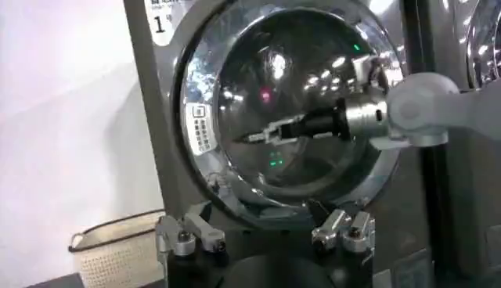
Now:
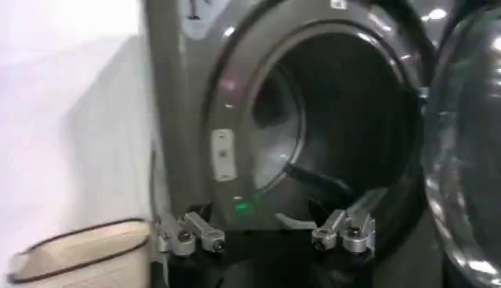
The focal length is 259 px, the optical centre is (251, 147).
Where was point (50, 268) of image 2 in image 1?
[96, 242]
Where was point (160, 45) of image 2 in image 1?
[140, 54]
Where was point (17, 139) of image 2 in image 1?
[72, 150]
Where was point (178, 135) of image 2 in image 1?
[159, 119]
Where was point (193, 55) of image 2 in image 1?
[163, 58]
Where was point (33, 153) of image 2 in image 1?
[84, 160]
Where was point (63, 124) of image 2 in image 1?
[104, 135]
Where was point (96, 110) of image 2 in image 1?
[128, 122]
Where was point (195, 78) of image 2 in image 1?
[166, 75]
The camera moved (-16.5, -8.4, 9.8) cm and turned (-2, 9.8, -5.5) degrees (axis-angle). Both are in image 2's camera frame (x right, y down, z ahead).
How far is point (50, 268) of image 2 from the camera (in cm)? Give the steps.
Same point in image 1: (96, 242)
Lens distortion: small
With the camera's turn undone = (96, 242) rotated by (2, -9.8, 5.5) degrees = (21, 224)
Parallax in y = 224 - 268 = -44 px
Pixels from centre = 224 - 147 = 77 px
Depth = (focal length · move down - pixels from centre · move ahead) / parallax = (259 · (-8.4) - 77 · 9.8) / (-44) = (-2175.6 - 754.6) / (-44) = -2930.2 / (-44) = 66.6 cm
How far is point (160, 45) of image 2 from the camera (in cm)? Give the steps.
Same point in image 1: (140, 54)
Lens distortion: small
With the camera's turn undone = (140, 54) rotated by (2, -9.8, 5.5) degrees = (92, 21)
Parallax in x = 92 - 160 = -68 px
Pixels from centre = 92 - 251 = -159 px
Depth = (focal length · move right - pixels from centre · move ahead) / parallax = (259 · (-16.5) - (-159) · 9.8) / (-68) = (-4273.5 - (-1558.2)) / (-68) = -2715.3 / (-68) = 39.9 cm
